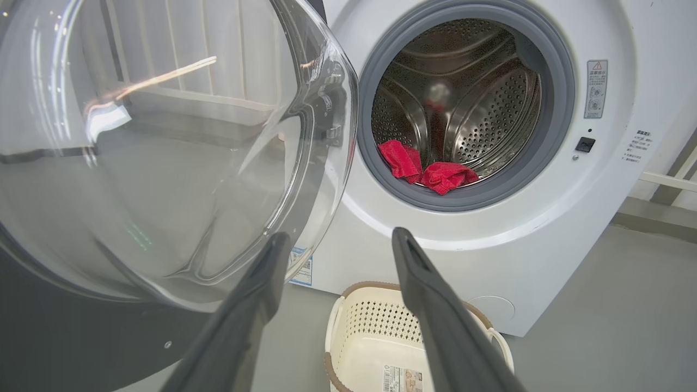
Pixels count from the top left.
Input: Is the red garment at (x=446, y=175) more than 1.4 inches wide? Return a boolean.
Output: True
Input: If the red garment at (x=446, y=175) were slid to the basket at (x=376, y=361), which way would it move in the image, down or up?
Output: Down
